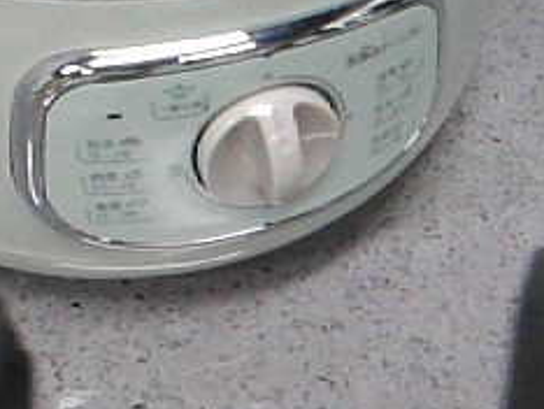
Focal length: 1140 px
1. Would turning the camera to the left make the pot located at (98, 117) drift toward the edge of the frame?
No.
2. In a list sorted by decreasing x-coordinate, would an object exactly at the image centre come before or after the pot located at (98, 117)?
Before.
